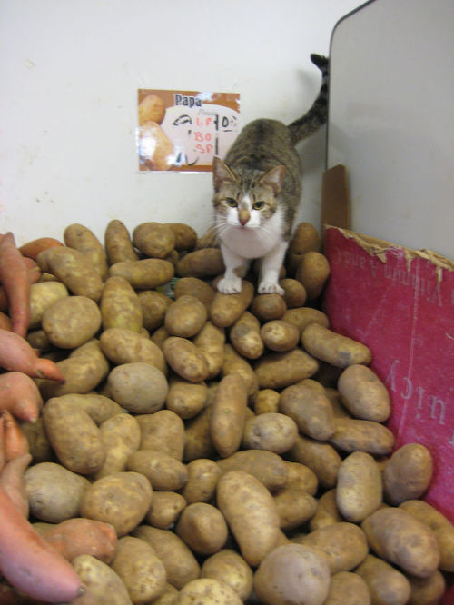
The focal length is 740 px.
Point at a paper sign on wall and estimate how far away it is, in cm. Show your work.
Location: (184, 128)
Edges: (137, 140), (239, 115)
Size in the image = √((239 − 137)² + (140 − 115)²) = 105 px
Physical size ≈ 20.4 cm
Distance = focal length × physical size / size in the image = 740 × 20.4 / 105 = 143.8 cm
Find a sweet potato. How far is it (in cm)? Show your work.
Location: (82, 539)
Edges: (40, 532), (116, 543)
Size in the image = √((116 − 40)² + (543 − 532)²) = 77 px
Physical size ≈ 9.2 cm
Distance = focal length × physical size / size in the image = 740 × 9.2 / 77 = 88.4 cm
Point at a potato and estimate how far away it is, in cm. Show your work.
Location: (249, 514)
Edges: (231, 471), (264, 557)
Size in the image = √((264 − 231)² + (557 − 471)²) = 92 px
Physical size ≈ 12.1 cm
Distance = focal length × physical size / size in the image = 740 × 12.1 / 92 = 97.3 cm
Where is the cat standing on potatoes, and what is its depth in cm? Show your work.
Location: (261, 193)
Edges: (231, 292), (312, 54)
Size in the image = √((312 − 231)² + (292 − 54)²) = 251 px
Physical size ≈ 44.3 cm
Distance = focal length × physical size / size in the image = 740 × 44.3 / 251 = 130.6 cm
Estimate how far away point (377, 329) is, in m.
1.200
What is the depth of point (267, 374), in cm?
121.5
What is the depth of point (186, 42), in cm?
140.5
